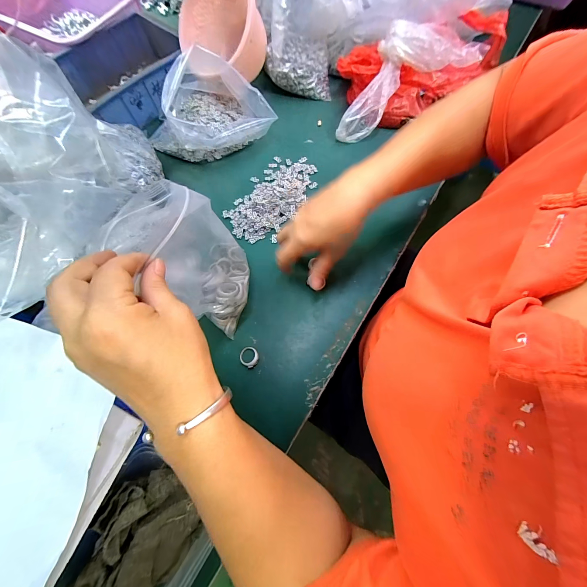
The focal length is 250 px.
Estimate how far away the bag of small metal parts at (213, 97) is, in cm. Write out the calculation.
Edges: (174, 60), (267, 133)
Actual span ≈ 19.1 cm
Span in pixels = √((267 - 174)² + (133 - 60)²) = 118 px
Distance from the camera = focal length · actual span / span in pixels = 250 · 19.1 / 118 = 40.5 cm
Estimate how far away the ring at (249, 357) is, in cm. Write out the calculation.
Edges: (249, 346), (249, 369)
Actual span ≈ 3.0 cm
Span in pixels = 369 - 346 = 23 px
Distance from the camera = focal length · actual span / span in pixels = 250 · 3.0 / 23 = 32.6 cm
